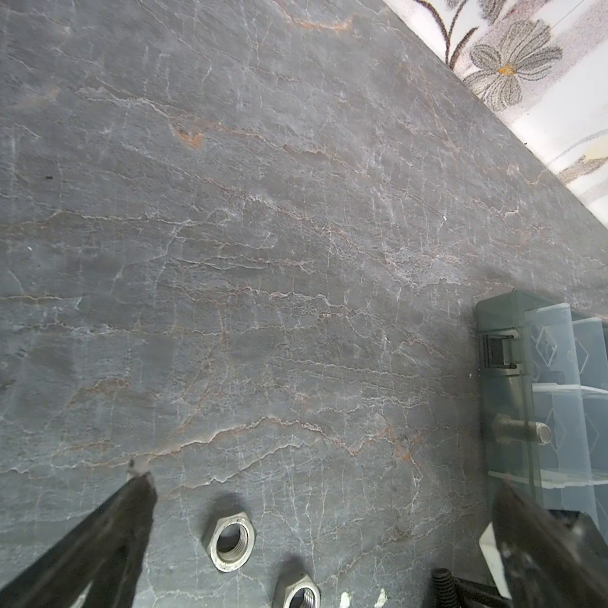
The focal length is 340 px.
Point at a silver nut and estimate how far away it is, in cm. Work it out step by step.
Location: (227, 549)
Edge pixels: (219, 518), (242, 565)
Size in pixels = √((242 − 219)² + (565 − 518)²) = 52 px
Real size ≈ 2.6 cm
Depth = focal length × real size / size in pixels = 340 × 2.6 / 52 = 17.0 cm
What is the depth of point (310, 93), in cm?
27.5
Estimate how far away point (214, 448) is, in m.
0.19
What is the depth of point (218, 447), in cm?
18.8
